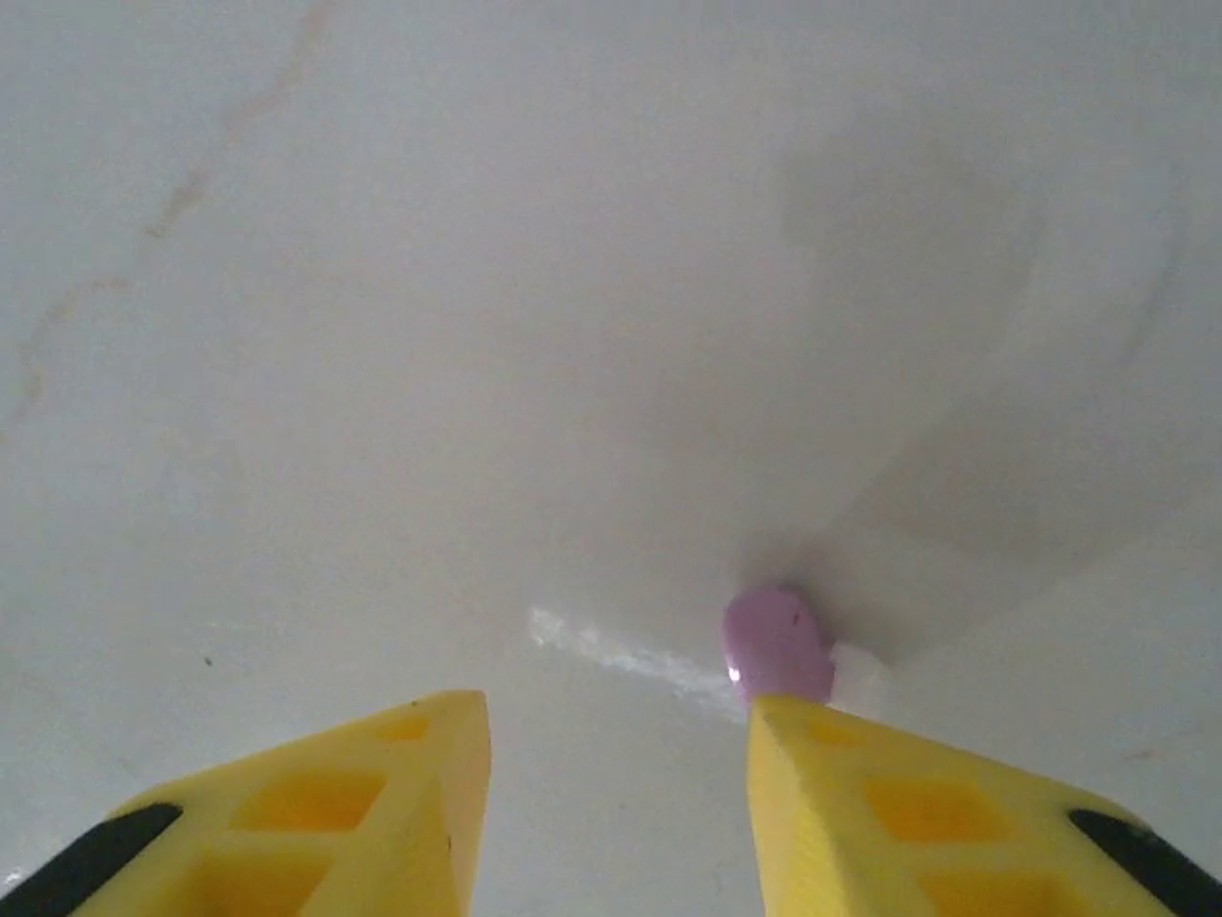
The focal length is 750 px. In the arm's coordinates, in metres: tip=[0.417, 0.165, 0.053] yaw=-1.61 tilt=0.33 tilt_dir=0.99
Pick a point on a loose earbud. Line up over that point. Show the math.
Loose earbud: pixel (778, 644)
Spot straight below the gripper: (675, 605)
Gap right in the picture ≈ 0.017 m
Gap up in the picture ≈ -0.001 m
Picture right, in the arm's axes = (cos(yaw), sin(yaw)) = (cos(-1.61), sin(-1.61)) = (-0.039, -0.999)
Picture up, in the arm's axes = (-sin(yaw), cos(yaw)) = (0.999, -0.039)
Move = gap right * picture right + gap up * picture up = 0.017 * (-0.039, -0.999) + (-0.001) * (0.999, -0.039) = (-0.002, -0.017) m
Goal = tip + move = (0.417, 0.165) + (-0.002, -0.017) = (0.415, 0.148) m
Distance to move = sqrt((-0.002)^2 + (-0.017)^2) = 0.017 m
Lined up to begin with (within 0.02 m)? 0.017 < 0.02, so yes
